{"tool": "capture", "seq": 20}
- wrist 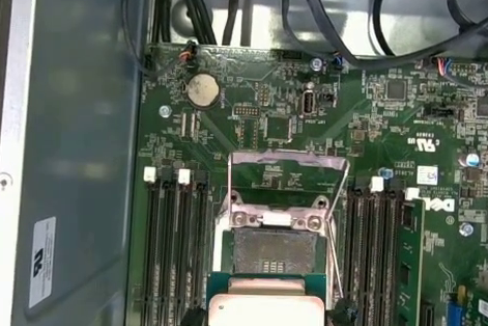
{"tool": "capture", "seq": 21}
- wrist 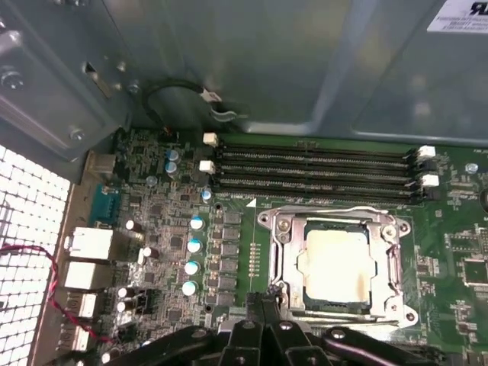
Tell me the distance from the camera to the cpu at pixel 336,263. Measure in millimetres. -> 192 mm
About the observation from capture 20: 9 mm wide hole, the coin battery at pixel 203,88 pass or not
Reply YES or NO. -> NO
